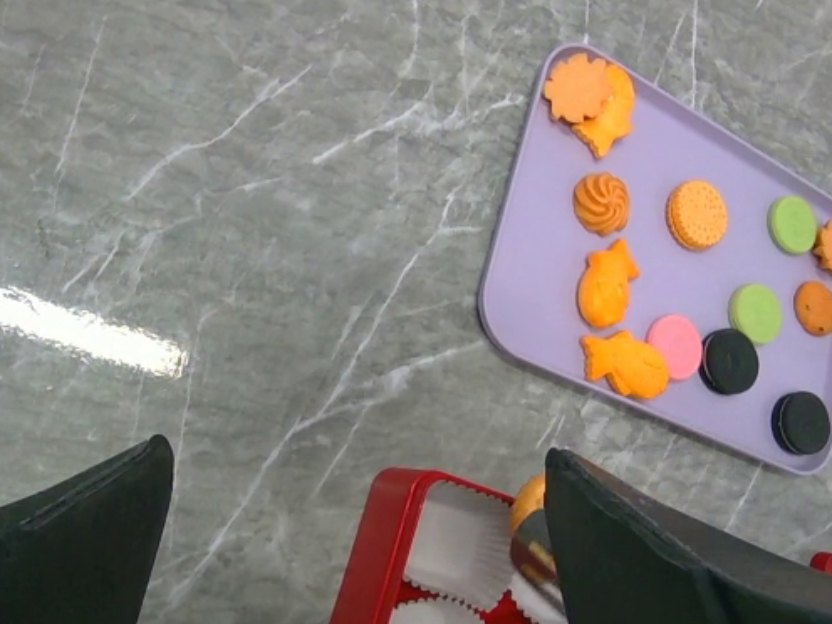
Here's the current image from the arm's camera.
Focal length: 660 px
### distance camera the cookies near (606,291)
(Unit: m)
Looks like 0.41 m.

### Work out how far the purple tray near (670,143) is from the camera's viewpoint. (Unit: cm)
The purple tray near (670,143) sits about 46 cm away.

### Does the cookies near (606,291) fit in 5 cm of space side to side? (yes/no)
Yes

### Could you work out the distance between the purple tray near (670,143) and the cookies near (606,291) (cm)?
It comes to 14 cm.

